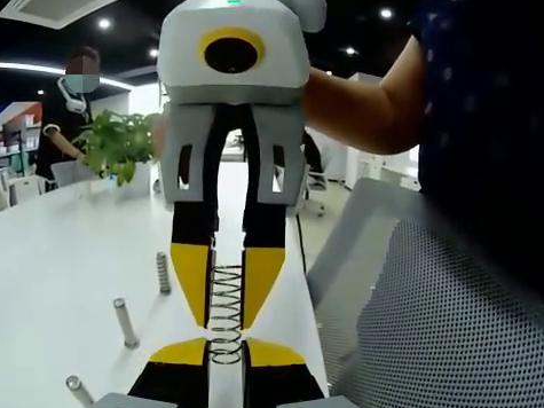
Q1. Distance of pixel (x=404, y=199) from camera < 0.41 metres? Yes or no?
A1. Yes

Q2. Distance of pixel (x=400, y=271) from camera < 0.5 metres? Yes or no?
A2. Yes

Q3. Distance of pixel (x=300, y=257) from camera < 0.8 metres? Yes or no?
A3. Yes

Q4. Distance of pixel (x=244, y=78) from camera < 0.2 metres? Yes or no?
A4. Yes

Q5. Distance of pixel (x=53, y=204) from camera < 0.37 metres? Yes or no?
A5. No

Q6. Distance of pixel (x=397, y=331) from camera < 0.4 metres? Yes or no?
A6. Yes

